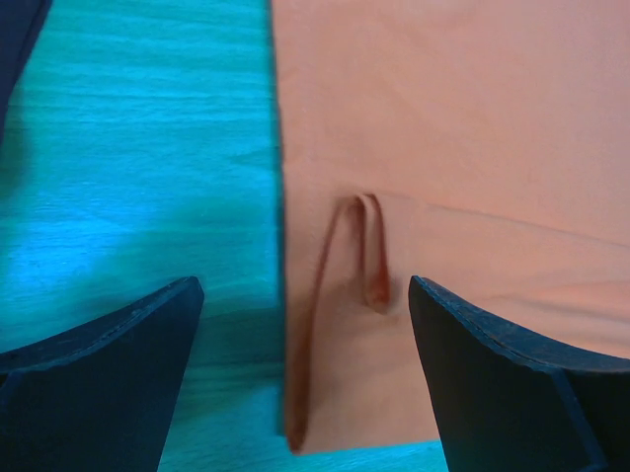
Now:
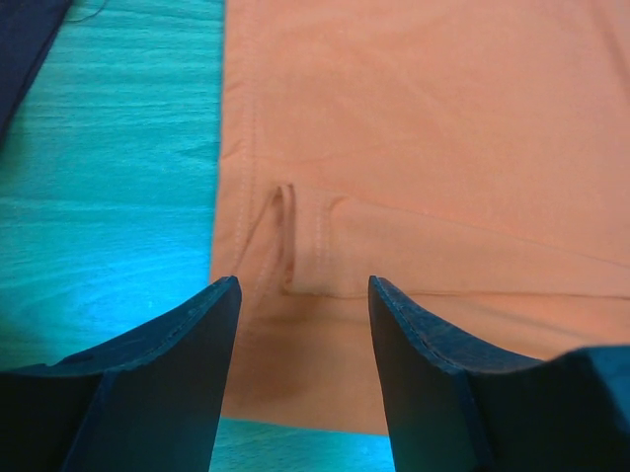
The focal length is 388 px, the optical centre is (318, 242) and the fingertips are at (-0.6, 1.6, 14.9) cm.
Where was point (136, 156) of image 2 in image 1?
[177, 163]
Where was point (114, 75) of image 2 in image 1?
[140, 54]
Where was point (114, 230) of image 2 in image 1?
[157, 257]
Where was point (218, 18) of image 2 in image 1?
out of view
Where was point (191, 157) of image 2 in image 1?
[243, 165]
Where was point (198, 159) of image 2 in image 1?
[252, 167]
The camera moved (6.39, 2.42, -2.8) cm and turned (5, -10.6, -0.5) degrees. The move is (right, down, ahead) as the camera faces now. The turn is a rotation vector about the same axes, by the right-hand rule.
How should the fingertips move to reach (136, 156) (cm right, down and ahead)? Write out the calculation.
In image 1: (177, 163)
Lens distortion: small
With the camera's turn undone = (177, 163) rotated by (-5, 10.6, 0.5) degrees = (256, 200)
Shift in x = 256 - 136 = 120 px
Pixels from centre = 256 - 318 = -62 px
Depth = (focal length * move right - pixels from centre * move ahead) / shift = (388 * 6.39 - (-62) * (-2.8)) / 120 = (2479.32 - 173.6) / 120 = 2305.72 / 120 = 19.2 cm
Right of the camera = (x - centre x) * depth / focal length = (136 - 318) * 19.2 / 388 = -9.0 cm
Down from the camera = (y - centre y) * depth / focal length = (156 - 242) * 19.2 / 388 = -4.3 cm
From the fingertips = (right, down, depth) - fingertips = (-9.0, -4.3, 19.2) - (-0.6, 1.6, 14.9) = (-8.4, -5.9, 4.3) cm
Between the fingers? no
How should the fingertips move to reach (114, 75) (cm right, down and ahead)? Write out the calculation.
In image 1: (140, 54)
Lens distortion: small
With the camera's turn undone = (140, 54) rotated by (-5, 10.6, 0.5) degrees = (227, 103)
Shift in x = 227 - 114 = 113 px
Pixels from centre = 227 - 318 = -91 px
Depth = (focal length * move right - pixels from centre * move ahead) / shift = (388 * 6.39 - (-91) * (-2.8)) / 113 = (2479.32 - 254.8) / 113 = 2224.52 / 113 = 19.7 cm
Right of the camera ≈ -10.6 cm
Down from the camera ≈ -8.6 cm
From the fingertips = (right, down, depth) - fingertips = (-10.6, -8.6, 19.7) - (-0.6, 1.6, 14.9) = (-10.0, -10.2, 4.8) cm
Between the fingers? no
